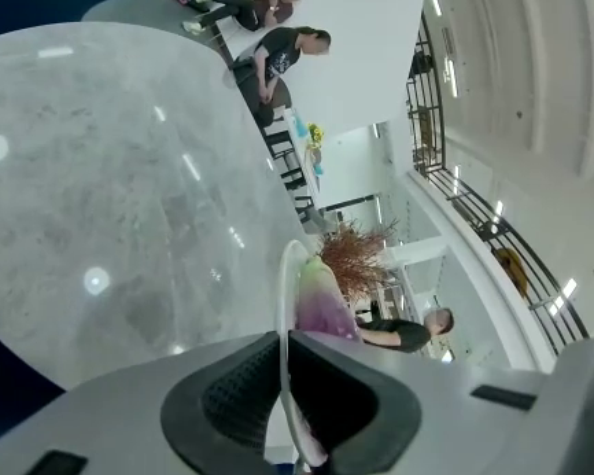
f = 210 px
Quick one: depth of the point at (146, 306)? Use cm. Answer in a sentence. The estimated depth of the point at (146, 306) from the camera is 16.2 cm.
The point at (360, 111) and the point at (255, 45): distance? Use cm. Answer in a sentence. The straight-line distance between the point at (360, 111) and the point at (255, 45) is 205.0 cm.
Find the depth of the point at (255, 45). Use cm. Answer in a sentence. From where the picture was taken, the point at (255, 45) is about 126.6 cm away.
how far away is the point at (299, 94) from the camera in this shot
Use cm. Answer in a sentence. The range from the camera to the point at (299, 94) is 259.4 cm.
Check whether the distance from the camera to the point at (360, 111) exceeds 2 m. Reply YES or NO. YES.
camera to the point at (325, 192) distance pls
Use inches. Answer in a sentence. The estimated depth of the point at (325, 192) from the camera is 258.5 in.
